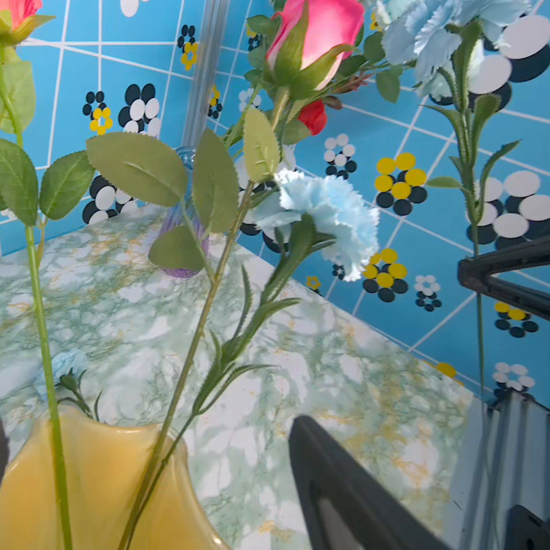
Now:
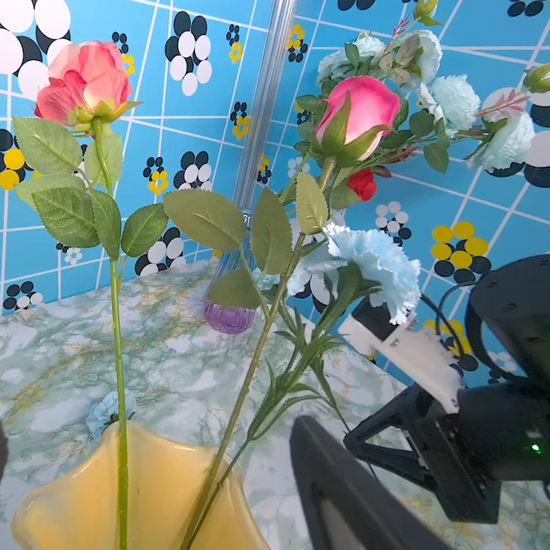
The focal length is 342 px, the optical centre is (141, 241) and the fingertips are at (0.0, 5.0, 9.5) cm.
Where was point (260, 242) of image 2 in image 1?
[203, 195]
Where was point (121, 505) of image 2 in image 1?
[60, 494]
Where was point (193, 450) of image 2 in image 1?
[136, 431]
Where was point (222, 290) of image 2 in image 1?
[164, 249]
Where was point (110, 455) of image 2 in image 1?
[43, 447]
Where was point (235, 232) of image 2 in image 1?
[175, 182]
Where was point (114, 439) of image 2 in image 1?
[45, 430]
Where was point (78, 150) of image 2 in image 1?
out of view
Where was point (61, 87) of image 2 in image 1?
out of view
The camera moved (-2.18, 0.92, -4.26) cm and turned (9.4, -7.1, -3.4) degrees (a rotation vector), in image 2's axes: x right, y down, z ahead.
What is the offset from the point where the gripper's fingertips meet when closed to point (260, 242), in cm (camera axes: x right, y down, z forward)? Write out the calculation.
Same point in image 1: (203, 195)
Lens distortion: small, but non-square pixels can throw off triangulation
Depth ≈ 23.1 cm
Right of the camera = (x - centre x) * depth / focal length = (260 - 141) * 23.1 / 342 = 8.0 cm
Down from the camera = (y - centre y) * depth / focal length = (242 - 241) * 23.1 / 342 = 0.1 cm
From the fingertips = (right, down, depth) - fingertips = (8.0, 0.1, 23.1) - (0.0, 5.0, 9.5) = (8.0, -4.9, 13.6) cm
Between the fingers? no
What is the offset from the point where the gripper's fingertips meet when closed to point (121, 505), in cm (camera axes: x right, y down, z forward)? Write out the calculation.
Same point in image 1: (60, 494)
Lens distortion: small
With the camera's turn undone = (60, 494) rotated by (-9.4, 7.1, 3.4) degrees = (77, 580)
Disparity in y = 580 - 505 = 75 px
Pixels from centre = 580 - 241 = 339 px
Depth = (focal length * move down - pixels from centre * move ahead) / disparity = (342 * 0.92 - 339 * (-4.26)) / 75 = (314.64 - (-1444.14)) / 75 = 1758.78 / 75 = 23.5 cm
Right of the camera ≈ -1.4 cm
Down from the camera ≈ 17.1 cm
From the fingertips = (right, down, depth) - fingertips = (-1.4, 17.1, 23.5) - (0.0, 5.0, 9.5) = (-1.4, 12.1, 14.0) cm
Between the fingers? no
